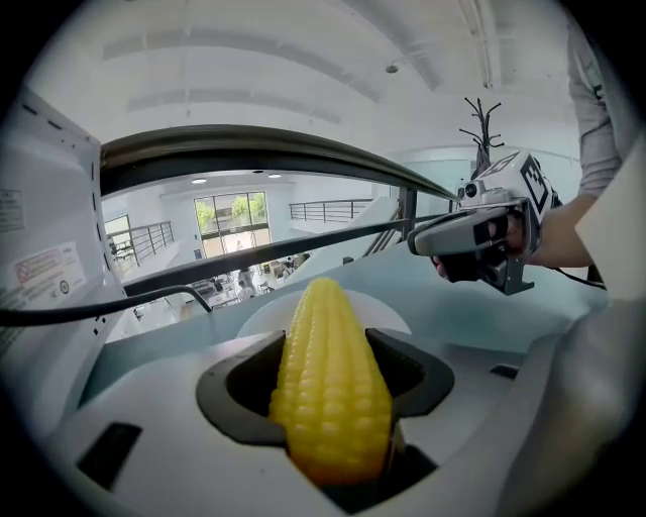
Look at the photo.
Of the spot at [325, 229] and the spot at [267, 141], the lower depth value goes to the spot at [267, 141].
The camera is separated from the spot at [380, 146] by 3.47 m.
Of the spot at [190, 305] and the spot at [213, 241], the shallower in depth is the spot at [190, 305].
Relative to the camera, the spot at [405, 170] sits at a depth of 0.52 m.
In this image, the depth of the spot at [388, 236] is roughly 3.33 m.
